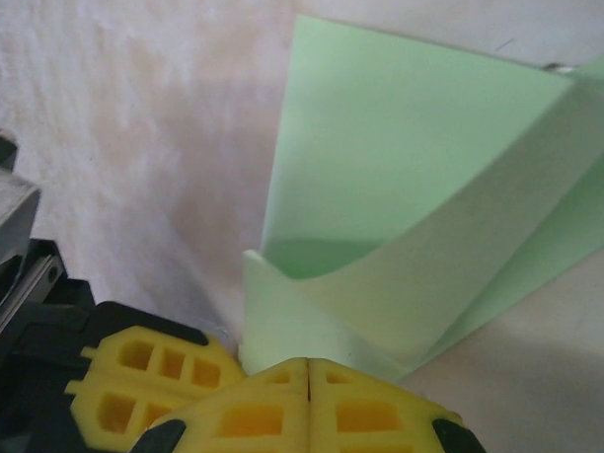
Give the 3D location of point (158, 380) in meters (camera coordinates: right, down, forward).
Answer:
(-0.044, 0.048, 0.119)

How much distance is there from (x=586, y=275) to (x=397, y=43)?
0.180 ft

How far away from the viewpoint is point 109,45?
0.173 m

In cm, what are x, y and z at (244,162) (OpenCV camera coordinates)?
(-1.8, -2.0, 12.1)

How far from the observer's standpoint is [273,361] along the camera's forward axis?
0.417 ft

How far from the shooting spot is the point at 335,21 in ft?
0.287

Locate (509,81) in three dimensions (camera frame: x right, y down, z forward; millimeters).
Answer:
(35, -25, 65)

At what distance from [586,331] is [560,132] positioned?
34 mm

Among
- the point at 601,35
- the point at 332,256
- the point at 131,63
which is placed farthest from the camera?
the point at 131,63

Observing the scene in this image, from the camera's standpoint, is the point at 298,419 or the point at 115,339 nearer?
the point at 298,419

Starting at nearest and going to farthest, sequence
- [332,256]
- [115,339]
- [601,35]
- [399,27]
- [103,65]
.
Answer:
[601,35] < [399,27] < [332,256] < [115,339] < [103,65]

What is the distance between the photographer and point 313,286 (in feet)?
0.345

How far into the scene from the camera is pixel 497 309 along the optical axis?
0.074 metres

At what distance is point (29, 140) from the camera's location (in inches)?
12.38

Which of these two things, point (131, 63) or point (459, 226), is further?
point (131, 63)

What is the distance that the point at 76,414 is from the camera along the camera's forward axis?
10.2 centimetres

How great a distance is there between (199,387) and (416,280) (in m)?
0.082

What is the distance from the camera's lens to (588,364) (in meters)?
0.065

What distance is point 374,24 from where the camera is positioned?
0.081m

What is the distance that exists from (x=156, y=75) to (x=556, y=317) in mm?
149

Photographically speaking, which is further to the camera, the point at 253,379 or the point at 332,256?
the point at 332,256

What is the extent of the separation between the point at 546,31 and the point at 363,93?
36mm

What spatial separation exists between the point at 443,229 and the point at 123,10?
155 millimetres
